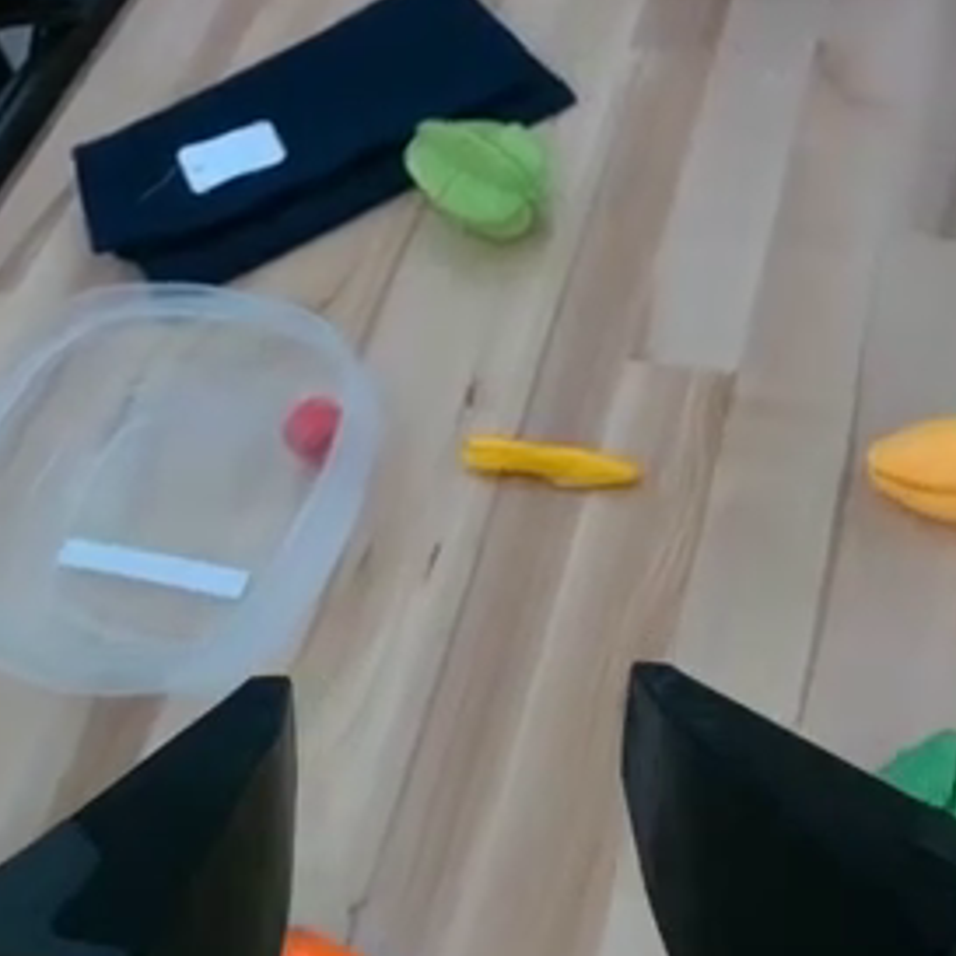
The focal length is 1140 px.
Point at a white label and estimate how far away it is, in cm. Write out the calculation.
Position in the image: (232, 155)
Edge pixels: (182, 175), (277, 138)
Size in pixels = √((277 − 182)² + (175 − 138)²) = 102 px
Real size ≈ 5.2 cm
Depth = focal length × real size / size in pixels = 1140 × 5.2 / 102 = 58.1 cm
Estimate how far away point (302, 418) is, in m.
0.457
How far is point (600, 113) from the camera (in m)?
0.543
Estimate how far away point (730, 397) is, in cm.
44.2
